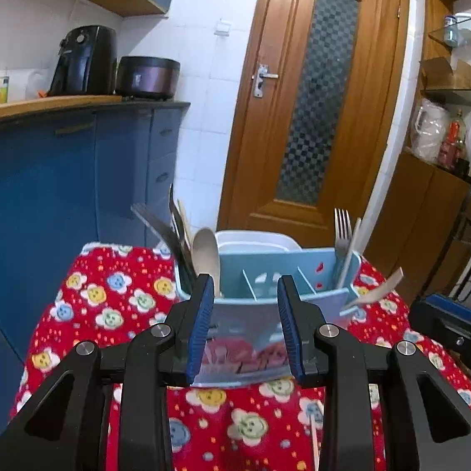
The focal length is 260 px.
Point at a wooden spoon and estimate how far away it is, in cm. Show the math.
Pixel: (206, 253)
Edge pixels: (192, 264), (220, 260)
Span in pixels = √((220 - 192)² + (264 - 260)²) = 28 px
Actual span ≈ 2.5 cm
Distance = focal length · actual span / span in pixels = 260 · 2.5 / 28 = 23.2 cm
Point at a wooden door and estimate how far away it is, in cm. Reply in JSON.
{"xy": [320, 97], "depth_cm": 121.7}
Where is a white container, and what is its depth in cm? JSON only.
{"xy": [257, 240], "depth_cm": 39.1}
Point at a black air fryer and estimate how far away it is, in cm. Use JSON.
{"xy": [85, 59], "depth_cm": 62.6}
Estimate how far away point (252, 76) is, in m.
1.192
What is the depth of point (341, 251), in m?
0.271
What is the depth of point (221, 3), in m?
1.037
